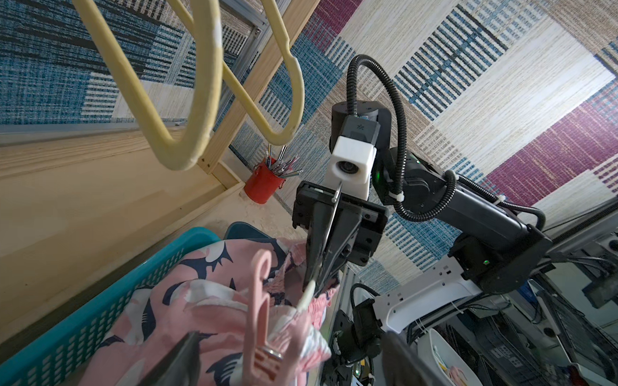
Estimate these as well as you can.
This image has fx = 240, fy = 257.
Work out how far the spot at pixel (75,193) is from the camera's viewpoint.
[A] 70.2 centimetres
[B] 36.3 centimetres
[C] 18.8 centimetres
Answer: [B] 36.3 centimetres
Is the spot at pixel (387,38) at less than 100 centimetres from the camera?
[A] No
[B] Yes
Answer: [B] Yes
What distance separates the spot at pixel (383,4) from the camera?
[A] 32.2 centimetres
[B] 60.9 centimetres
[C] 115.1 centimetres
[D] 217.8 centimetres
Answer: [B] 60.9 centimetres
